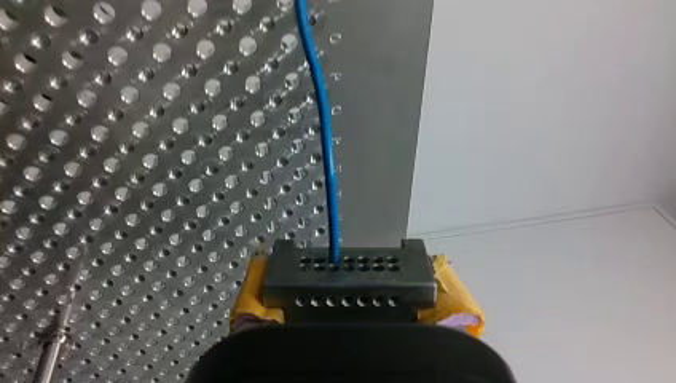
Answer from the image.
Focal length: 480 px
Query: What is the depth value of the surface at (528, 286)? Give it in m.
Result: about 1.149m
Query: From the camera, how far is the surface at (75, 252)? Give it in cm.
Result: about 29.6cm
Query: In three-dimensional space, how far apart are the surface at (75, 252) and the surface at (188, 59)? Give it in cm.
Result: about 14.8cm
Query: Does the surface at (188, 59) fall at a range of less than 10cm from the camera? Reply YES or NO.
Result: NO
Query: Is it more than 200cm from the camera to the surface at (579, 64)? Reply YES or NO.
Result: NO
